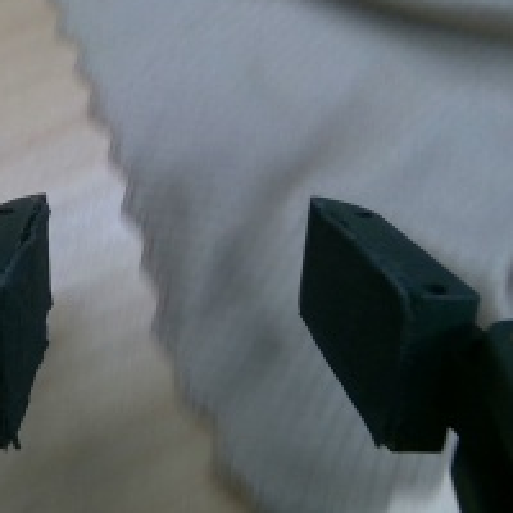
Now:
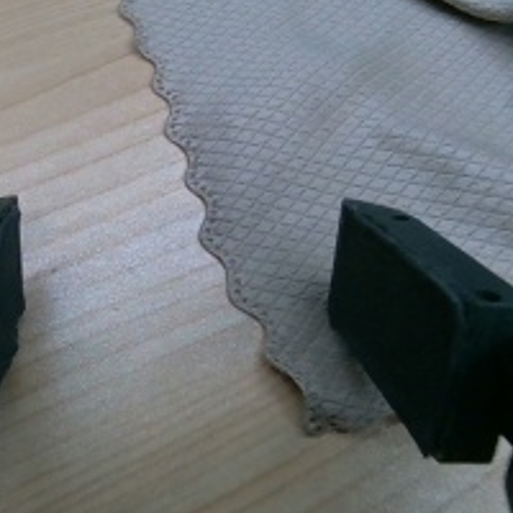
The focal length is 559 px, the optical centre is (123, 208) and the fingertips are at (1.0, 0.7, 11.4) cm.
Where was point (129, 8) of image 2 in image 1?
[87, 63]
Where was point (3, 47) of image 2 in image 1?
out of view
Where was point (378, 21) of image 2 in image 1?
[346, 72]
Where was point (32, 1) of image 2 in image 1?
out of view
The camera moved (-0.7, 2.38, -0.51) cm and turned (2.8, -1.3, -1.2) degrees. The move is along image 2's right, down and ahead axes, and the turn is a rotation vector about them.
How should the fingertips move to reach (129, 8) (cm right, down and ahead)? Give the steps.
Match in image 1: (87, 63)
Lens distortion: small
With the camera's turn undone = (87, 63) rotated by (-2.8, 1.3, 1.2) degrees = (103, 91)
Disparity in y = 91 - 8 = 83 px
Pixels from centre = 91 - 208 = -117 px
Depth = (focal length · move down - pixels from centre · move ahead) / disparity = (559 · 2.38 - (-117) · (-0.51)) / 83 = (1330.42 - 59.67) / 83 = 1270.75 / 83 = 15.3 cm
Right of the camera = (x - centre x) · depth / focal length = (129 - 123) · 15.3 / 559 = 0.2 cm
Down from the camera = (y - centre y) · depth / focal length = (8 - 208) · 15.3 / 559 = -5.5 cm
From the fingertips = (right, down, depth) - fingertips = (0.2, -5.5, 15.3) - (1.0, 0.7, 11.4) = (-0.8, -6.2, 3.9) cm
Between the fingers? no
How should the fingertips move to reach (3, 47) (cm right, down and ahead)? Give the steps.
Match in image 1: out of view, so can't triangulate
Estimated depth ≈ 14.3 cm
Right of the camera = (x - centre x) · depth / focal length = (3 - 123) · 14.3 / 559 = -3.1 cm
Down from the camera = (y - centre y) · depth / focal length = (47 - 208) · 14.3 / 559 = -4.1 cm
From the fingertips = (right, down, depth) - fingertips = (-3.1, -4.1, 14.3) - (1.0, 0.7, 11.4) = (-4.1, -4.8, 2.9) cm
Between the fingers? no
